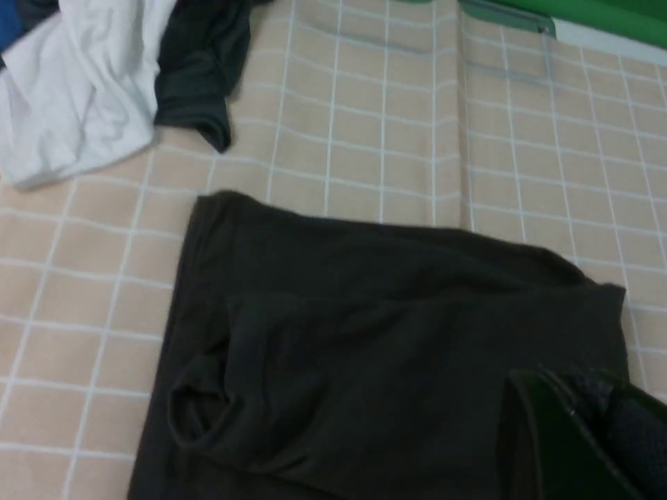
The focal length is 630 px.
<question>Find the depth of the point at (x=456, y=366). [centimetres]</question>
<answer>Depth: 42.0 centimetres.</answer>
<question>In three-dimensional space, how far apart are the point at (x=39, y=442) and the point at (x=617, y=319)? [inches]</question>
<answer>Roughly 15.5 inches.</answer>
